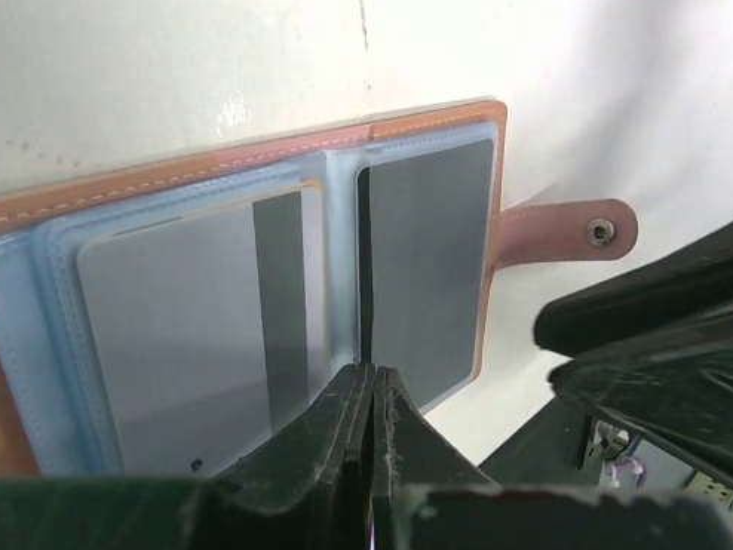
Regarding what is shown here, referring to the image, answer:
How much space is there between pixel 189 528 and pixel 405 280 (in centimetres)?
13.9

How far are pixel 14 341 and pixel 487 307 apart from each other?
0.504 feet

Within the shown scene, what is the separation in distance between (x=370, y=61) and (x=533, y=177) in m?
0.092

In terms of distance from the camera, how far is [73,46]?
98mm

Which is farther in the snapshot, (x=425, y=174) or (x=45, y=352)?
(x=425, y=174)

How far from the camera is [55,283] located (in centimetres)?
10.1

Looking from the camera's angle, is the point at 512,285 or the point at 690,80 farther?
the point at 690,80

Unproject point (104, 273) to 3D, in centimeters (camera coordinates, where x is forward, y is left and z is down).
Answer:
(10.4, 4.6, 0.0)

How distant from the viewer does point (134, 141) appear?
0.110m

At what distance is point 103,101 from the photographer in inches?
4.09

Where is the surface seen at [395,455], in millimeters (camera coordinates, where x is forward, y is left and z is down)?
(84, -4, 27)

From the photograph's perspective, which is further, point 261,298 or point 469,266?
point 469,266

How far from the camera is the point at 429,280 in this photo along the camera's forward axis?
6.95 inches

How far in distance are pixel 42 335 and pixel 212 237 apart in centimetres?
3.5

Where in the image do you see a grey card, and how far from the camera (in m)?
[177,341], 0.119 m

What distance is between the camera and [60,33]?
3.79 inches

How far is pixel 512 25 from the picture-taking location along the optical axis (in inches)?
6.87

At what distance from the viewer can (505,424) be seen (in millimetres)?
267
